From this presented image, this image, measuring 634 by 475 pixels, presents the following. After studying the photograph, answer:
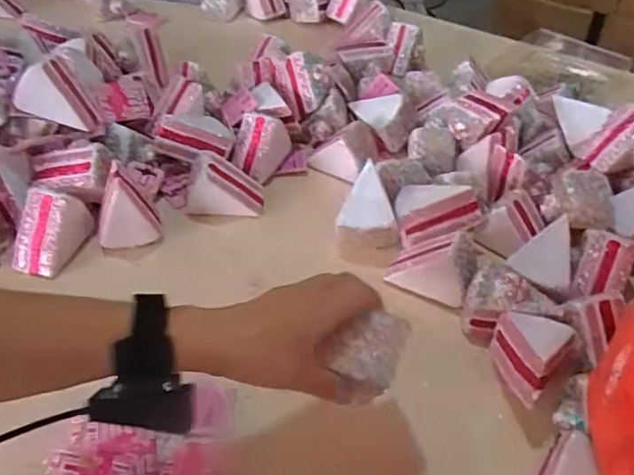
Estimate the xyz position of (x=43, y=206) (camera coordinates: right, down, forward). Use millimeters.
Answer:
(-309, -35, 679)

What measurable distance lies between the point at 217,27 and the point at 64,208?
69.0 cm

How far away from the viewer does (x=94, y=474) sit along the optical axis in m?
0.483

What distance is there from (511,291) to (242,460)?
29.6 centimetres

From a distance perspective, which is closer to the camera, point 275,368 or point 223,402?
point 275,368

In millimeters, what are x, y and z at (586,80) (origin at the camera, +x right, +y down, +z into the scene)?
(471, -274, 1029)

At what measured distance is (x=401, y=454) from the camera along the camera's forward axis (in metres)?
0.505

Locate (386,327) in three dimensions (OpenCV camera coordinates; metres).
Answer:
(0.052, 0.067, 0.439)

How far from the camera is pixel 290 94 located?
34.56 inches

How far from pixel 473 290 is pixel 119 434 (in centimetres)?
35.4

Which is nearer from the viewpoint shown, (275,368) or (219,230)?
(275,368)

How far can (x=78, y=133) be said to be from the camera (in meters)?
0.743

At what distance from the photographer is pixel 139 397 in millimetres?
434

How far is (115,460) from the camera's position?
0.499 metres

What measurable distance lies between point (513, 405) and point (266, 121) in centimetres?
46.1

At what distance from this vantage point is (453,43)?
1150 millimetres

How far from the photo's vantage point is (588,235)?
639mm

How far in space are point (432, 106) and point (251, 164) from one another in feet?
0.925

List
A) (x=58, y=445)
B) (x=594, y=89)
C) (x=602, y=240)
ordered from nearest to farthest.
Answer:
(x=58, y=445) → (x=602, y=240) → (x=594, y=89)

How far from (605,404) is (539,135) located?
460 millimetres

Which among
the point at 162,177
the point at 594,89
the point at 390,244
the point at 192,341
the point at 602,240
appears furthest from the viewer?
the point at 594,89

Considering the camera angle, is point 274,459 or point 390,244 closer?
point 274,459

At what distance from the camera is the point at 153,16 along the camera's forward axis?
1.254m
